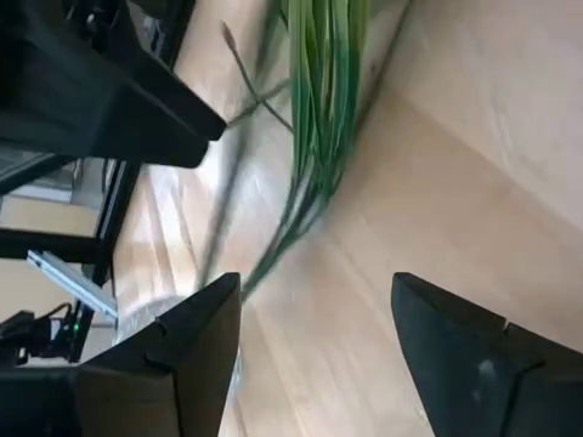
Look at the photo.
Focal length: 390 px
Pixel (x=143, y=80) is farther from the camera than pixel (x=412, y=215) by 4.8 cm.
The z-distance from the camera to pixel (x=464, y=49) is 13.5 cm.
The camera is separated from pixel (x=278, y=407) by 19.6 cm.
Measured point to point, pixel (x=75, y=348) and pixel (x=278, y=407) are 63.7 cm apart.
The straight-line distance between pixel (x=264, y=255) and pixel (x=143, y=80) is 11.0 cm.
